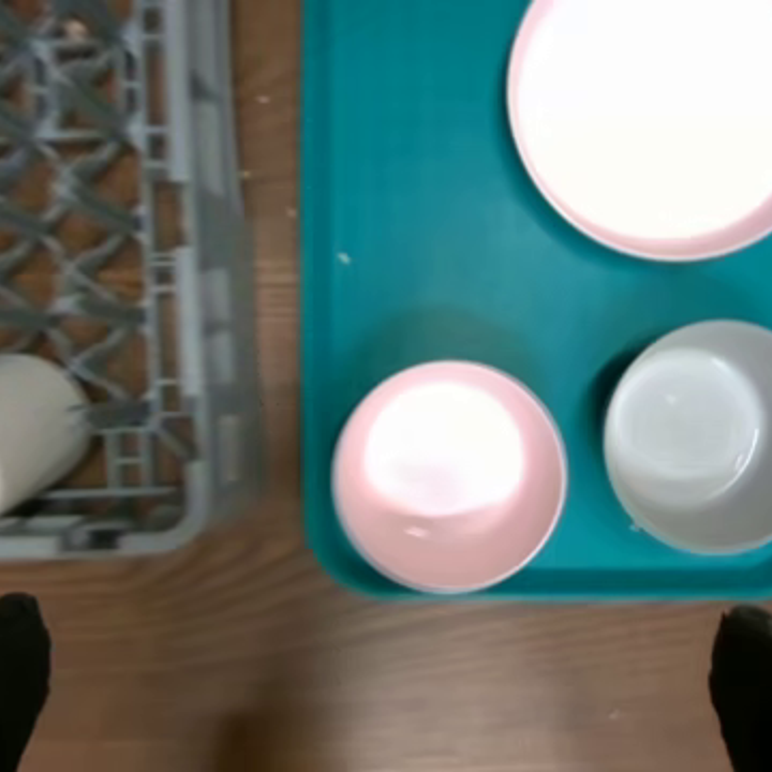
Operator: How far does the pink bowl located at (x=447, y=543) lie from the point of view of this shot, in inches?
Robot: 15.0
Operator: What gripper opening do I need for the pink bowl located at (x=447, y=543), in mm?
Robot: 120
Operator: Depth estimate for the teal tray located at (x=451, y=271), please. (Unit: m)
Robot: 0.402
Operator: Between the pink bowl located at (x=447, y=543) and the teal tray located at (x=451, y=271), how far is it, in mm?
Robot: 154
